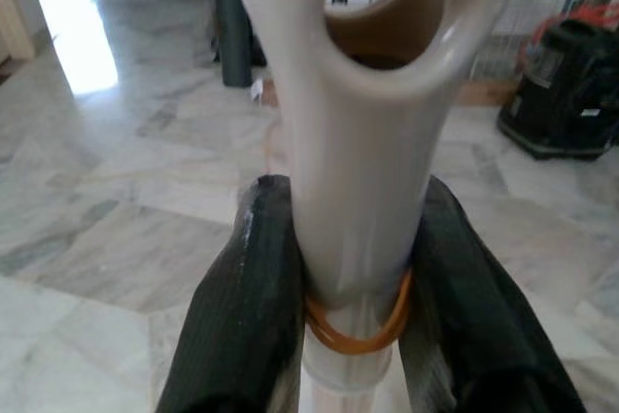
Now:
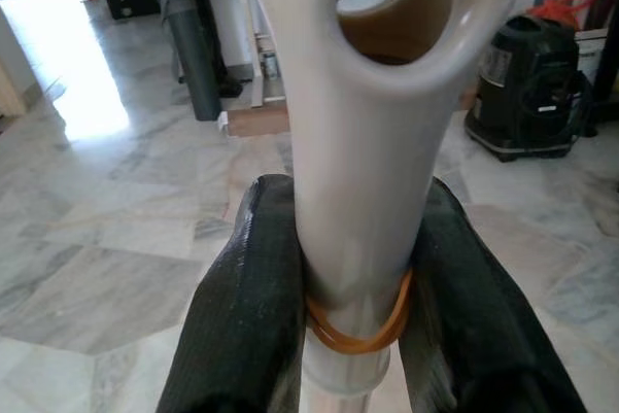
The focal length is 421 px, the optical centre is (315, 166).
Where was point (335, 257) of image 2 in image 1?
moved
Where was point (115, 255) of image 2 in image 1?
[156, 215]
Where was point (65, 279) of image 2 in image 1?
[104, 234]
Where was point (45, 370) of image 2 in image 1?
[96, 324]
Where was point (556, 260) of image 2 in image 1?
[596, 257]
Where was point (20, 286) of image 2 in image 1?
[55, 237]
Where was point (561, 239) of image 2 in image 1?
[599, 238]
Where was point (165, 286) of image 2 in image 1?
[213, 250]
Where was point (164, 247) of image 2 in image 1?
[207, 211]
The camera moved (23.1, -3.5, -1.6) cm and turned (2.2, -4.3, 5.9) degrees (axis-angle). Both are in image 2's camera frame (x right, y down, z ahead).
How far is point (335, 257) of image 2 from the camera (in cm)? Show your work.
In image 1: it moved, so can't triangulate
Depth ≈ 6.7 cm
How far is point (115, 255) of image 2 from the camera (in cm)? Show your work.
In image 1: (156, 215)
Lens distortion: small
Without the rotation = (156, 215) rotated by (-2.2, 4.3, -5.9) degrees = (197, 244)
Disparity in x = 197 − 115 = 82 px
Pixels from centre = 197 − 315 = -118 px
Depth = (focal length × move right − pixels from centre × move ahead) / disparity = (421 × 23.1 − (-118) × (-1.6)) / 82 = (9725.1 − 188.8) / 82 = 9536.3 / 82 = 116.3 cm
